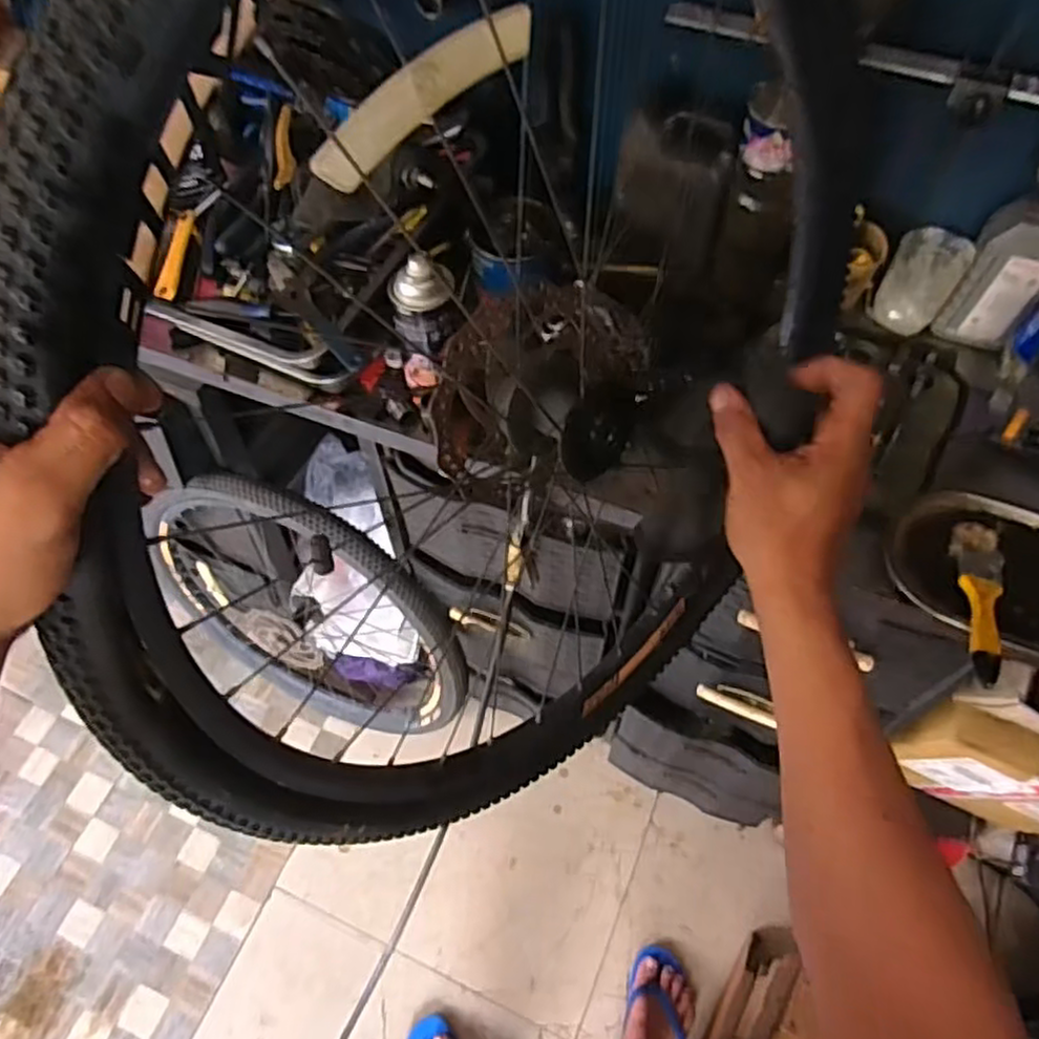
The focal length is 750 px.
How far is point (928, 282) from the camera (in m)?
0.795
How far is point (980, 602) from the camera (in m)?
0.648
